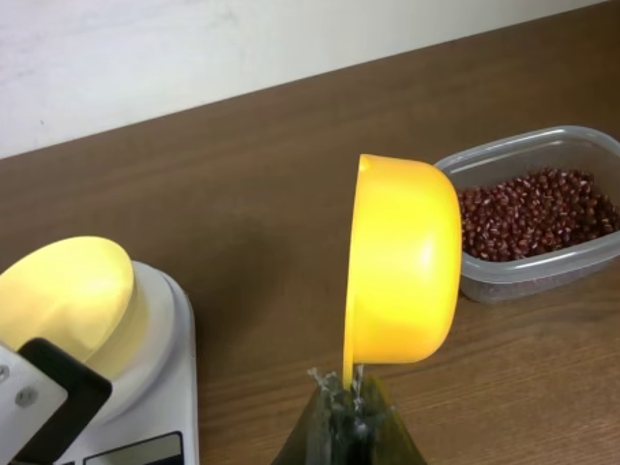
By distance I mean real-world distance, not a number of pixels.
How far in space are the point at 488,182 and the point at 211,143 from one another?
13.16 inches

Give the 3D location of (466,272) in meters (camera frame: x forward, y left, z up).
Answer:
(0.280, -0.102, -0.026)

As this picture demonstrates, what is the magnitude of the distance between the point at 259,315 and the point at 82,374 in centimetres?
17.1

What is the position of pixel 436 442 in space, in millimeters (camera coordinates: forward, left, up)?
(285, -84, -139)

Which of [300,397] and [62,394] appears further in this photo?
[300,397]

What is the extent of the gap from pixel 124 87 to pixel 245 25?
17.1 centimetres

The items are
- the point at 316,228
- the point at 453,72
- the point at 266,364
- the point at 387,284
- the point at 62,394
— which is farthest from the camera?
the point at 453,72

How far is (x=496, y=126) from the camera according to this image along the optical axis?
462 mm

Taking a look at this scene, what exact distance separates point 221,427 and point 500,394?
0.200 meters

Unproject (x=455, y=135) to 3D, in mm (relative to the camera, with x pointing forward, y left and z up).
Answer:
(465, -158, 105)

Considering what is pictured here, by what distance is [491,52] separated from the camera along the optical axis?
550 millimetres

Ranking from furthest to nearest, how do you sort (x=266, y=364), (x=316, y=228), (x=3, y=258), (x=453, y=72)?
(x=453, y=72) → (x=3, y=258) → (x=316, y=228) → (x=266, y=364)

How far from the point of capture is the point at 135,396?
1.053 ft

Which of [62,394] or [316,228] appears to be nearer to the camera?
[62,394]

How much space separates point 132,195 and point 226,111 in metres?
0.162

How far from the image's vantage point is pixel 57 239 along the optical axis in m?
0.496

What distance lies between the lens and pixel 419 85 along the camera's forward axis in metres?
0.537

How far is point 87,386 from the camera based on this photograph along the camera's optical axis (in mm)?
223

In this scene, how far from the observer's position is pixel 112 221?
495 millimetres

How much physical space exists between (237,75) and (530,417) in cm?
50.3

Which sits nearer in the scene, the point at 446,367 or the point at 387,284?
the point at 387,284

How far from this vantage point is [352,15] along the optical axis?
544 mm

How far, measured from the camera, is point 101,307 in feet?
1.196
